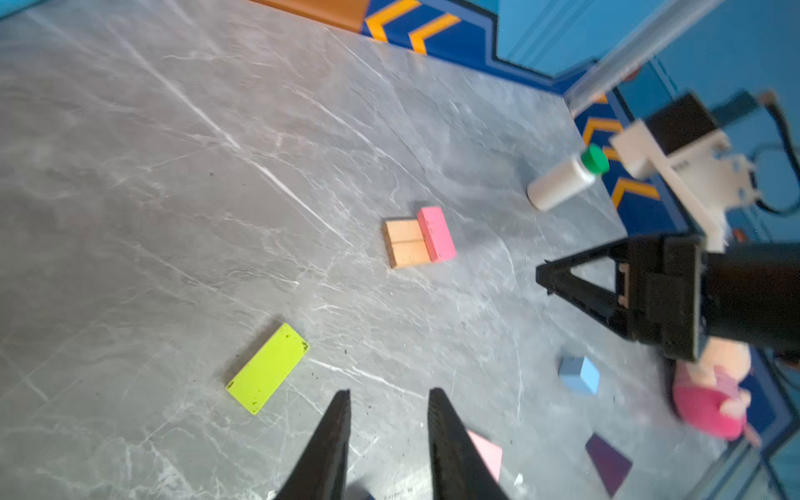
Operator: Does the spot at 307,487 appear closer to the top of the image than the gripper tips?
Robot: No.
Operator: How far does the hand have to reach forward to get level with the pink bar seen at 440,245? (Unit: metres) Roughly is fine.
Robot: About 0.23 metres.
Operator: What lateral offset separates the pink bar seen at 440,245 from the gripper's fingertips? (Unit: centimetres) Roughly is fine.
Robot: 6 centimetres right.
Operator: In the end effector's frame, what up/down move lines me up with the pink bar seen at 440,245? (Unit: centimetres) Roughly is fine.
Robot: 6 centimetres down.
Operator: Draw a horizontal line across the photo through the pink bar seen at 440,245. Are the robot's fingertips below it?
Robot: Yes.
